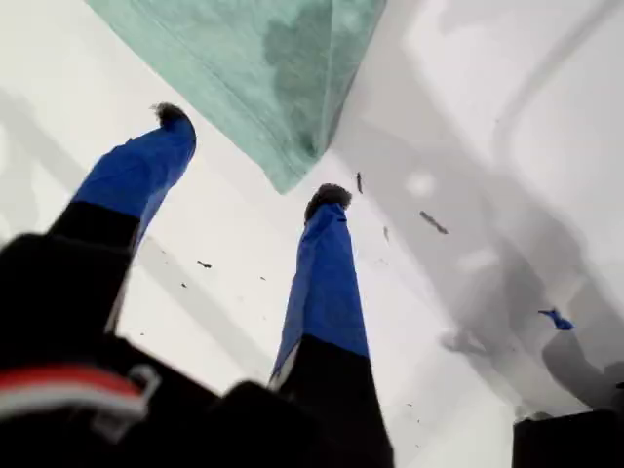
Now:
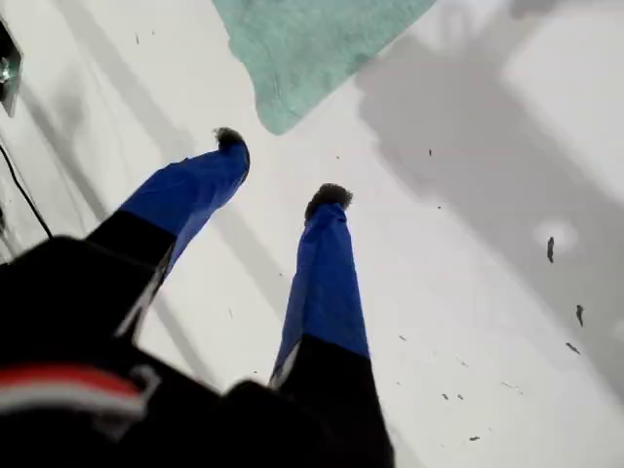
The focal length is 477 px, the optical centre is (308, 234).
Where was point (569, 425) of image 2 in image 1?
[397, 299]
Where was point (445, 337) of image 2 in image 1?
[290, 244]
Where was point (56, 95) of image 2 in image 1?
out of view
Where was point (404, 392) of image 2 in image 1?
[269, 302]
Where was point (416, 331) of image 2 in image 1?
[266, 244]
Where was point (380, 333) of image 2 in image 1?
[238, 252]
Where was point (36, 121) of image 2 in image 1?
out of view
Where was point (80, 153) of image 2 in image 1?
out of view
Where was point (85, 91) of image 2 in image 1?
out of view
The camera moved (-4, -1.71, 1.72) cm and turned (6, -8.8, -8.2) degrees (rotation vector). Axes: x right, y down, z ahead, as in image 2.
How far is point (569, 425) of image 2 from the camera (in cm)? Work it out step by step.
Same point in image 1: (397, 299)
Lens distortion: small
Corrected for the turn = (397, 299) rotated by (-6, 8.8, 8.2) degrees = (464, 373)
Parallax in x = 464 − 569 = -105 px
Pixels from centre = 464 − 308 = 156 px
Depth = (focal length × move right − pixels from centre × move ahead) ÷ parallax = (477 × (-4) − 156 × 1.72) ÷ (-105) = (-1908 − 268.32) ÷ (-105) = -2176.32 ÷ (-105) = 20.7 cm
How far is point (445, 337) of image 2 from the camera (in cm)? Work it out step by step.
Same point in image 1: (290, 244)
Lens distortion: small
Corrected for the turn = (290, 244) rotated by (-6, 8.8, 8.2) degrees = (359, 297)
Parallax in x = 359 − 445 = -86 px
Pixels from centre = 359 − 308 = 51 px
Depth = (focal length × move right − pixels from centre × move ahead) ÷ parallax = (477 × (-4) − 51 × 1.72) ÷ (-86) = (-1908 − 87.72) ÷ (-86) = -1995.72 ÷ (-86) = 23.2 cm
